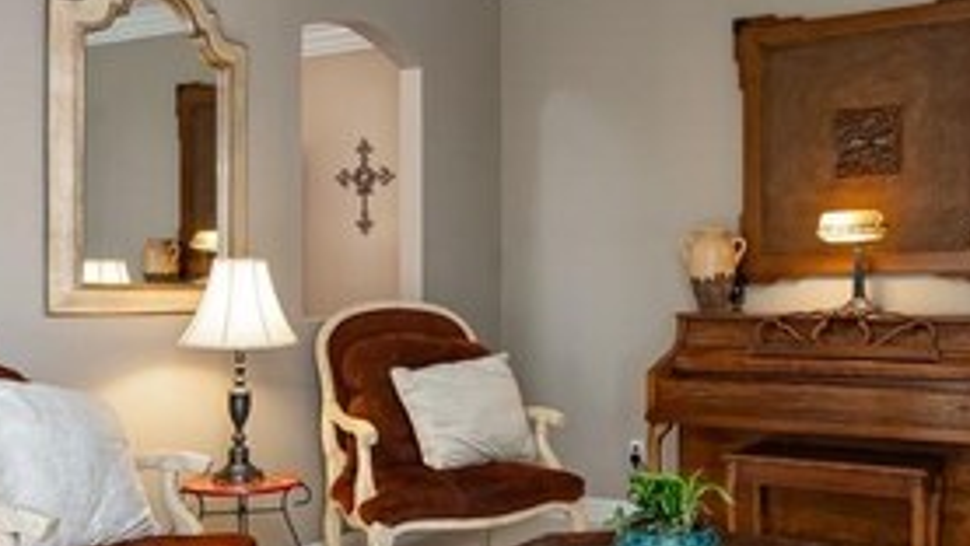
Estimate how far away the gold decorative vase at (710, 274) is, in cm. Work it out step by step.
Edges: (714, 225), (714, 311)
True size ≈ 36.3 cm
Apparent size = 311 − 225 = 86 px
Focal length ≈ 1020 px
Depth = focal length × true size ÷ apparent size = 1020 × 36.3 ÷ 86 = 430.5 cm
